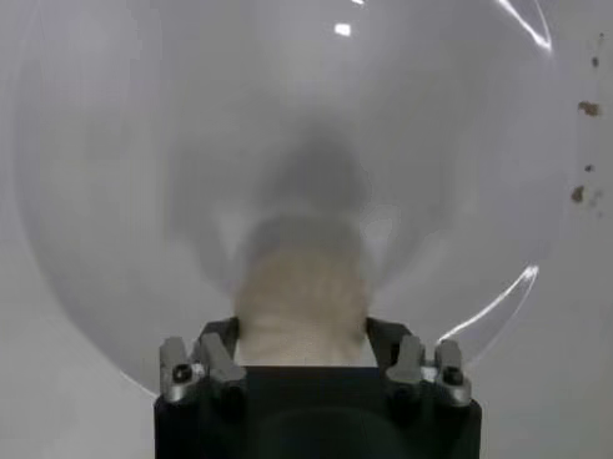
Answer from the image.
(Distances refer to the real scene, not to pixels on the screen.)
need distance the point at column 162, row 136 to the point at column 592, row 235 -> 29.1 cm
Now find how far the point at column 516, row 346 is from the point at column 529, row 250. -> 7.0 cm
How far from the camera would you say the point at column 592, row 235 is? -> 29.4 cm
